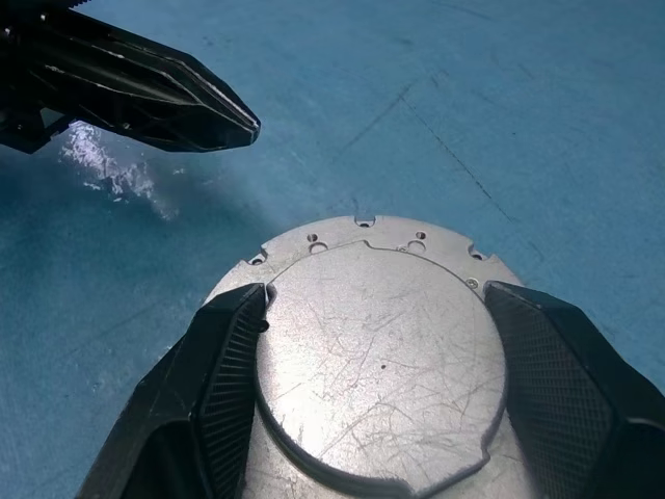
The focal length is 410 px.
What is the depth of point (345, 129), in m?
0.20
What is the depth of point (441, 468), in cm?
7.5
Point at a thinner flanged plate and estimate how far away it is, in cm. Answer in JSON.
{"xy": [381, 366], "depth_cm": 8.8}
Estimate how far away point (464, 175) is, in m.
0.18
